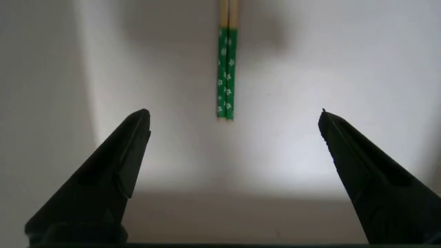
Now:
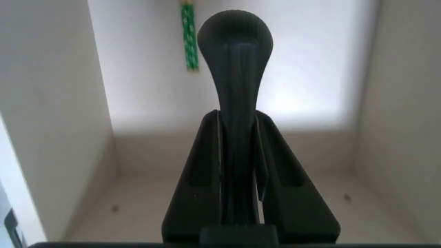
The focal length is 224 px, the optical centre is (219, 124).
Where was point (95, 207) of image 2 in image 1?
out of view
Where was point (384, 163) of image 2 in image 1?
out of view
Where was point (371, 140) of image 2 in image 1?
out of view
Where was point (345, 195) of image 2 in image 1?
out of view
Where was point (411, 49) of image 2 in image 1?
out of view
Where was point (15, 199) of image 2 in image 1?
out of view
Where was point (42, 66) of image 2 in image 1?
out of view
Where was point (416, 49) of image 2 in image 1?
out of view
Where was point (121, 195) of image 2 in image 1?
out of view
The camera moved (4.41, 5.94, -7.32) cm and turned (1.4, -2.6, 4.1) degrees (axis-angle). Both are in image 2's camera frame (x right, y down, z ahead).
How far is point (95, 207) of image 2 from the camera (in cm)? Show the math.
Match in image 1: out of view, so can't triangulate
Depth by eye: about 25.8 cm
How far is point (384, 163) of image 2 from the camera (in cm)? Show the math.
Match in image 1: out of view, so can't triangulate
Depth by eye: about 24.4 cm
